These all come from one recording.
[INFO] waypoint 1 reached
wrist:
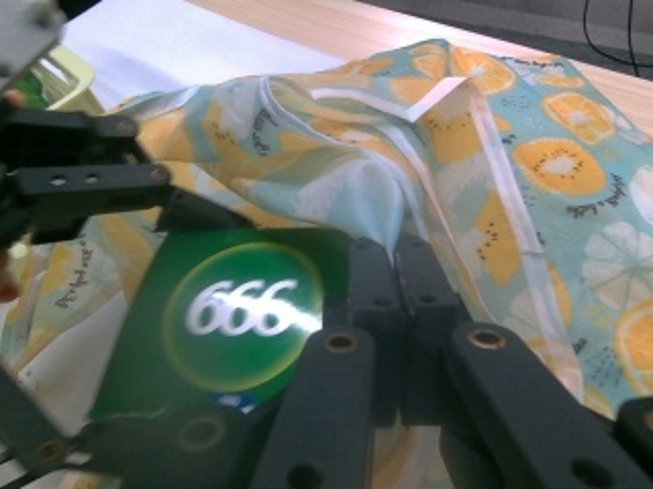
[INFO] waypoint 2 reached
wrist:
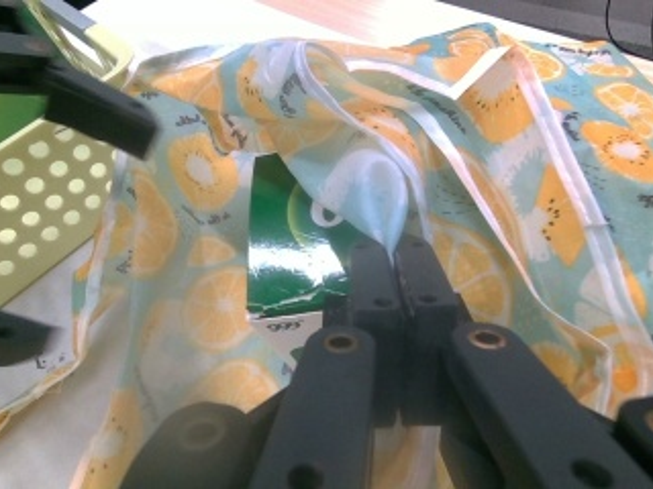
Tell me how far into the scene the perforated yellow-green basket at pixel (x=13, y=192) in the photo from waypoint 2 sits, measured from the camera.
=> 239 mm
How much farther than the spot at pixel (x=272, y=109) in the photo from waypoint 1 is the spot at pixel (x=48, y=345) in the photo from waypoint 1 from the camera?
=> 71 mm
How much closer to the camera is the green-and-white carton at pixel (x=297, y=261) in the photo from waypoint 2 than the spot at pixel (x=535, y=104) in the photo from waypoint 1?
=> 130 mm
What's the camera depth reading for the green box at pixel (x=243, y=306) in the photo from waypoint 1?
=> 139 mm
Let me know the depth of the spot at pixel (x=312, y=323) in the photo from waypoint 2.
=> 138 mm
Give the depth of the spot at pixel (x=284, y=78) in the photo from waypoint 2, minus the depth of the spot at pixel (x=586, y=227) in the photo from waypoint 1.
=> -50 mm
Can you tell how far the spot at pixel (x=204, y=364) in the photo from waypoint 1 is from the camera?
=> 126 mm
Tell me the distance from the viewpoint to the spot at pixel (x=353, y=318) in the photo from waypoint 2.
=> 80 mm
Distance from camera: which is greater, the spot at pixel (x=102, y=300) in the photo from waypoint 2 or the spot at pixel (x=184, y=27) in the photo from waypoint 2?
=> the spot at pixel (x=184, y=27) in the photo from waypoint 2
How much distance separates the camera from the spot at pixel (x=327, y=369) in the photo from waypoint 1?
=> 64 mm
